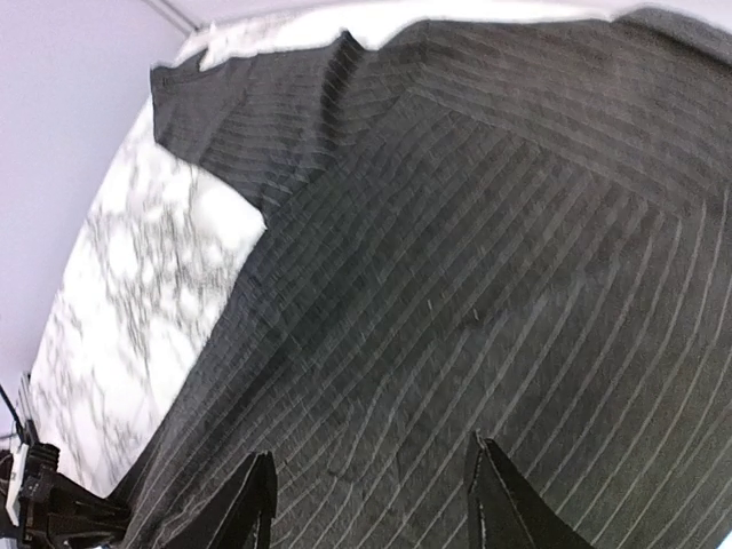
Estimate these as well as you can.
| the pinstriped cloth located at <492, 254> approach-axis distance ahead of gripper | 11 centimeters |
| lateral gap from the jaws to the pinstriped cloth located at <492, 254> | right by 7 centimeters |
